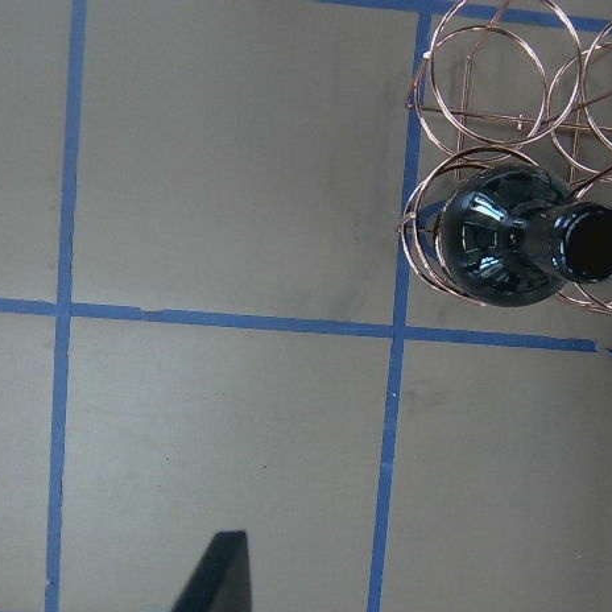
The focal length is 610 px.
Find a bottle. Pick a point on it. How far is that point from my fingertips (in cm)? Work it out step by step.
Where the fingertips would meet: at (431, 542), depth ≈ 16.0 cm
Bottle: at (516, 238), depth ≈ 26.7 cm
Ahead = object depth - fingertip depth = 26.7 - 16.0 = 10.7 cm
Right of the fingertips ≈ 4.4 cm
Down from the fingertips ≈ -9.3 cm
Distance = √(ahead² + right² + down²) = √(10.7² + 4.4² + (-9.3)²) = 14.8 cm
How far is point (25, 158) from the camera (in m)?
0.43
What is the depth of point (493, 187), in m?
0.30
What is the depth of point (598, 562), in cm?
48.9
